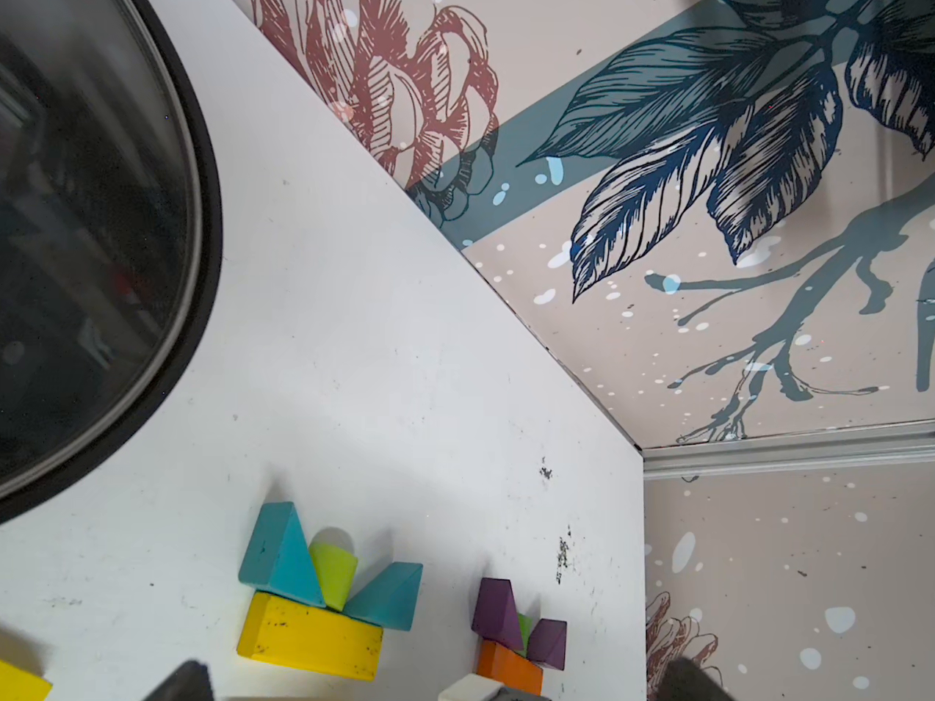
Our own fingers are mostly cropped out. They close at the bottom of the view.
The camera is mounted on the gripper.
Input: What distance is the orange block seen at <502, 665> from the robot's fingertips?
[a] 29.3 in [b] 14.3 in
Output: [b] 14.3 in
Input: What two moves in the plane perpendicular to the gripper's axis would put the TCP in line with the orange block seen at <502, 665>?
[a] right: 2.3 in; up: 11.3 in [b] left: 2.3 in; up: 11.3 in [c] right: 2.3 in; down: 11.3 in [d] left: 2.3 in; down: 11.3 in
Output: [c] right: 2.3 in; down: 11.3 in
